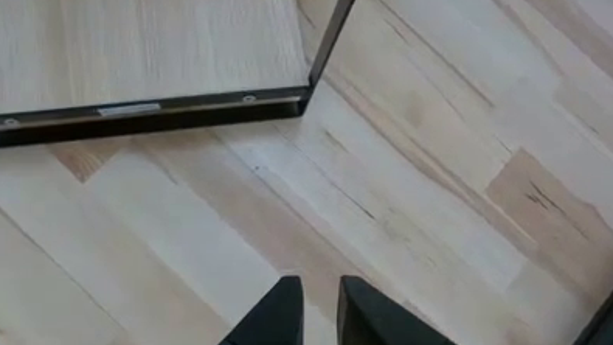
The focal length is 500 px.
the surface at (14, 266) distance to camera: 28.4 centimeters.
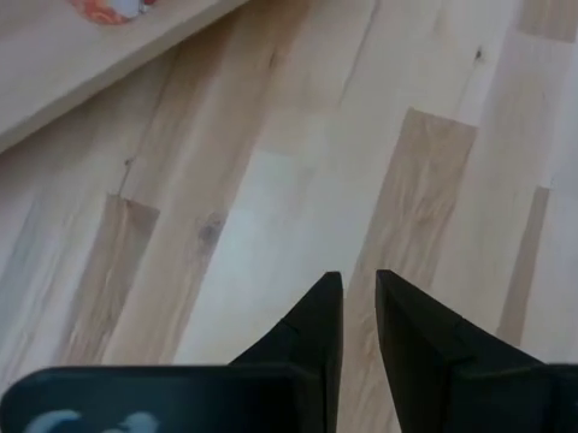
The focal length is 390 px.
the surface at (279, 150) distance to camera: 25.8 centimeters.
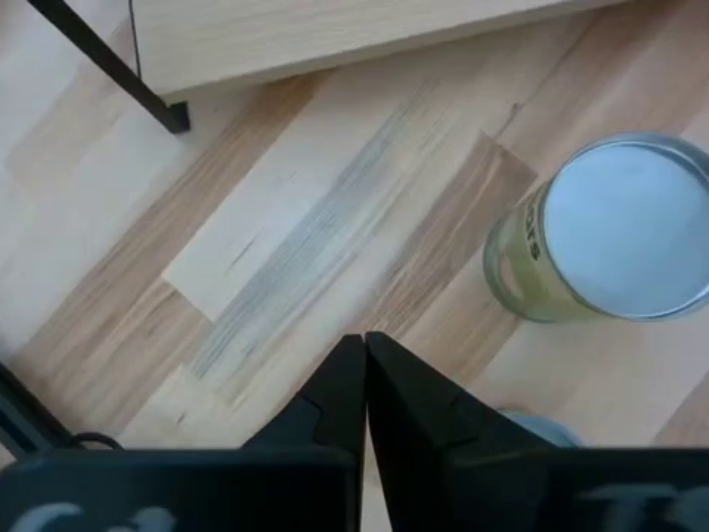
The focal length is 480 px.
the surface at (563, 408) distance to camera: 26.3 centimeters.
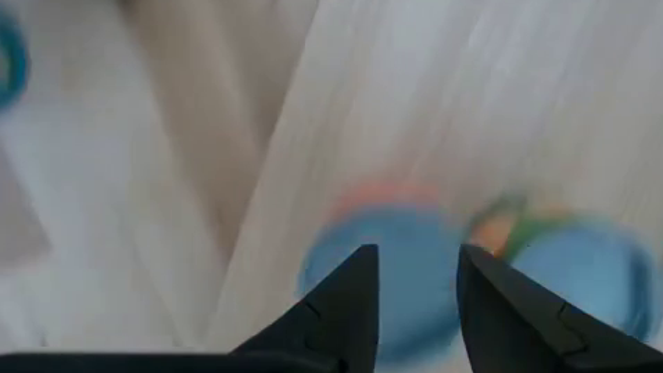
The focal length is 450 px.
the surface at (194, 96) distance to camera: 25.0 centimeters.
